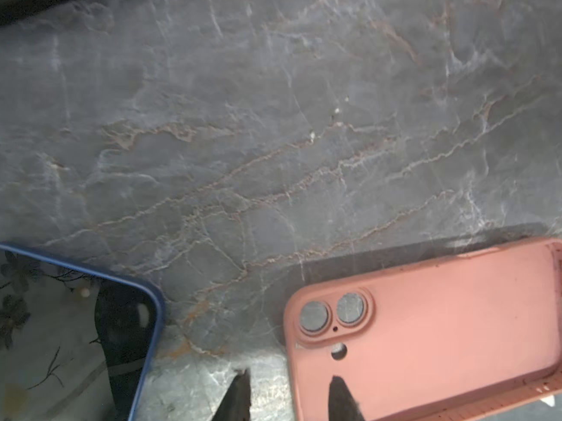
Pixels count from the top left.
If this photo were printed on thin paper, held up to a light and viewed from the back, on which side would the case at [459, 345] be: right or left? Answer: left
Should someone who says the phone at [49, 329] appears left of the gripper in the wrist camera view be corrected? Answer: no
